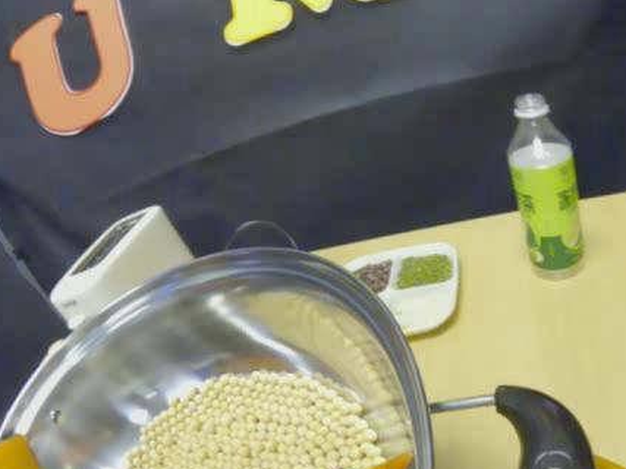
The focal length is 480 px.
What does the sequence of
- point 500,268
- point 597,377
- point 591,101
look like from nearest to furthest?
point 597,377 < point 500,268 < point 591,101

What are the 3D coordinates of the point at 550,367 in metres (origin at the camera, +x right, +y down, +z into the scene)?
(0.203, 0.133, 0.356)

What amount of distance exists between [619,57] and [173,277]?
66.7cm

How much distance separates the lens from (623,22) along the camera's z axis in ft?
1.684

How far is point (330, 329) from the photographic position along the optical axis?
222 millimetres

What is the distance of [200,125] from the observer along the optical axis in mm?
789

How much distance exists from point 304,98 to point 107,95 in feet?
1.280

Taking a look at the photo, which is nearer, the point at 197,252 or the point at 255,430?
the point at 255,430

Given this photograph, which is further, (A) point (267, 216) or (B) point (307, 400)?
(A) point (267, 216)

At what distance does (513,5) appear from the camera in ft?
1.840

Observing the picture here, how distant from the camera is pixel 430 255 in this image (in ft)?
1.850

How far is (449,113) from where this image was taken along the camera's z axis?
2.203ft

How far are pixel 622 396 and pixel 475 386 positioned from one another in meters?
0.131

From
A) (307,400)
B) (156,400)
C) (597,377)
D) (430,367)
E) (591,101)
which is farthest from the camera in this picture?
(591,101)

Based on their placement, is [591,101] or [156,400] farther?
[591,101]

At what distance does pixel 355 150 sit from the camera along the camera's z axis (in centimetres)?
74.3

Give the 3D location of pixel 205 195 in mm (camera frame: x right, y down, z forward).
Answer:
(-201, -81, 853)

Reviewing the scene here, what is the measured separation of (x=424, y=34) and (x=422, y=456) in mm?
661

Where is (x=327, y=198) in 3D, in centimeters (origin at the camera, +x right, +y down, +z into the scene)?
(2.3, -6.8, 79.9)

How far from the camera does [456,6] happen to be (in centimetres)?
59.0

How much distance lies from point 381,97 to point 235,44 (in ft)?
0.875

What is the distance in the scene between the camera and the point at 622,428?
26.8 cm

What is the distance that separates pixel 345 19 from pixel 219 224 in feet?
1.507
